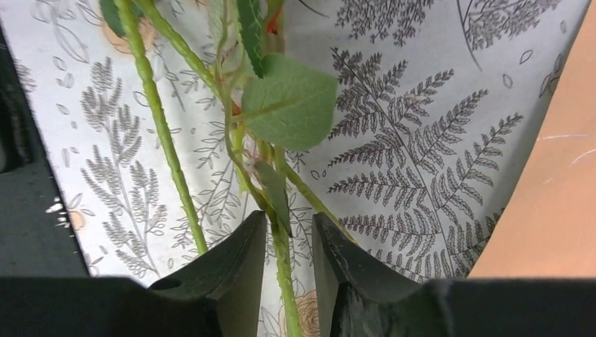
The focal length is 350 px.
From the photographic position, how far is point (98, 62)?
0.537 ft

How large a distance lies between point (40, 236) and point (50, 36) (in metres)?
0.102

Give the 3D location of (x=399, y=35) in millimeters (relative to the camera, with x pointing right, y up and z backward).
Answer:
(45, 58, -156)

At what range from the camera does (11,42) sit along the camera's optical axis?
164 millimetres

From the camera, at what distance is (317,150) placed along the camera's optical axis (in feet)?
0.548

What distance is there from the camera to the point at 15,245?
0.182 metres

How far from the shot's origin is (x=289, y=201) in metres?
0.172

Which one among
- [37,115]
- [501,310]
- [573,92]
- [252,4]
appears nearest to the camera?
[501,310]

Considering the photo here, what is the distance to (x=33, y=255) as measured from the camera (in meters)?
0.182

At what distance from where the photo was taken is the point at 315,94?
0.115 m

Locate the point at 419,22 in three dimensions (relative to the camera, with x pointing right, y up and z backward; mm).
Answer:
(53, 64, -155)

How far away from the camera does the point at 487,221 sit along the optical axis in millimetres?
170

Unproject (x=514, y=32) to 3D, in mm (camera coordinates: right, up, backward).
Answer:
(93, 59, -154)

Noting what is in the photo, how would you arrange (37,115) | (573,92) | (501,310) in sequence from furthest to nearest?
(37,115) > (573,92) > (501,310)

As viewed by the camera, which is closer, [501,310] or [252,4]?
[501,310]

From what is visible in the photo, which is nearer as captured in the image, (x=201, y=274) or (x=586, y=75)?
(x=201, y=274)

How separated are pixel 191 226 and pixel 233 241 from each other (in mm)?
74

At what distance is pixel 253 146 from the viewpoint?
16.4cm

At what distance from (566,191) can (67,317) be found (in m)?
0.188

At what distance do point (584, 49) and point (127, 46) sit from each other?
199 millimetres

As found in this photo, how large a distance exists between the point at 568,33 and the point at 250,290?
0.168 metres

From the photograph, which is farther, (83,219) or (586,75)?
(83,219)

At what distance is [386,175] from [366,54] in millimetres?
56
